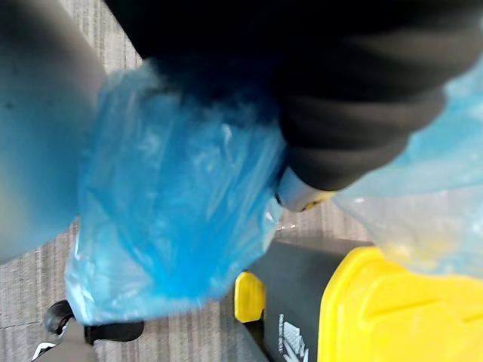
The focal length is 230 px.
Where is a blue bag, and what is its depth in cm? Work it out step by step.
Pixel: (179, 209)
Endpoints: (81, 184), (281, 213)
Apparent size = sqrt((281 - 81)**2 + (213 - 184)**2) = 202 px
Real size ~ 8.9 cm
Depth = focal length * real size / apparent size = 230 * 8.9 / 202 = 10.1 cm
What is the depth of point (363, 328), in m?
0.241
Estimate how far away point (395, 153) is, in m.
0.063
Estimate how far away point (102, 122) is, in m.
0.091
